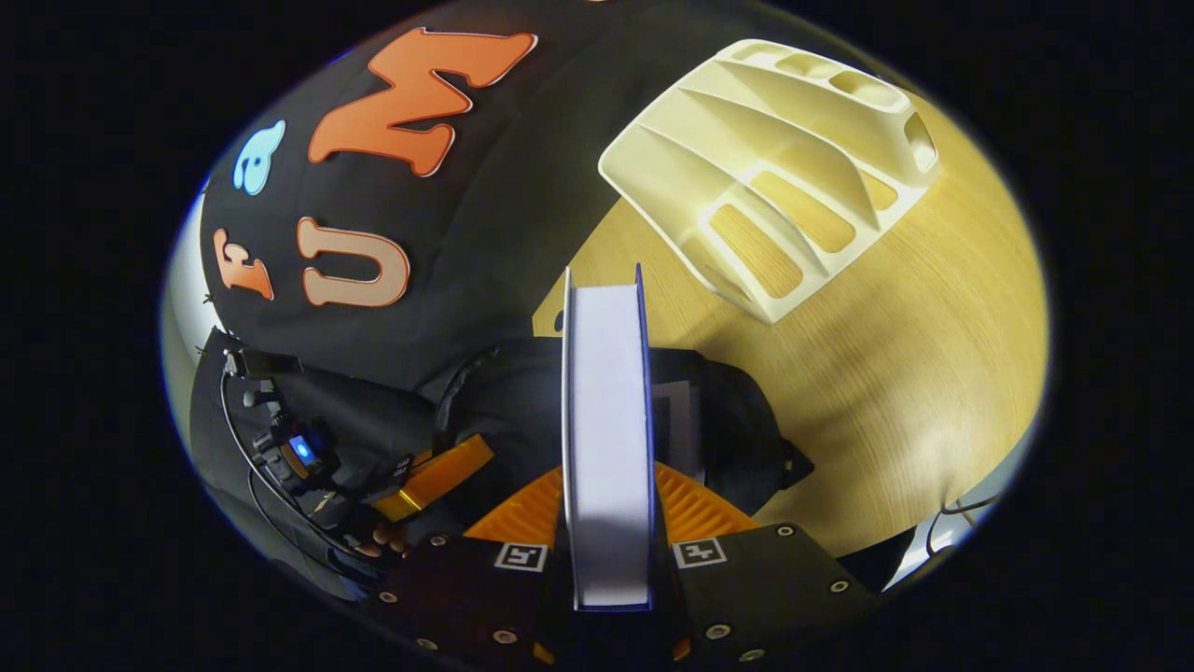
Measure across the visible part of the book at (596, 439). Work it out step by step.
True span: about 3.5 cm
Endpoints: (561, 441), (653, 437)
Apparent span = sqrt((653 - 561)^2 + (441 - 437)^2) = 92 px
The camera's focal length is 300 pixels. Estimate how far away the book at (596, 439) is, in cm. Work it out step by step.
Distance = focal length * true span / apparent span = 300 * 3.5 / 92 = 11.4 cm
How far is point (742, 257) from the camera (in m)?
0.325
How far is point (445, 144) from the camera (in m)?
0.339
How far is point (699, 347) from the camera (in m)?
0.366
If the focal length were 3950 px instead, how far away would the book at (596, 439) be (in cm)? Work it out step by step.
Distance = focal length * true span / apparent span = 3950 * 3.5 / 92 = 150.3 cm
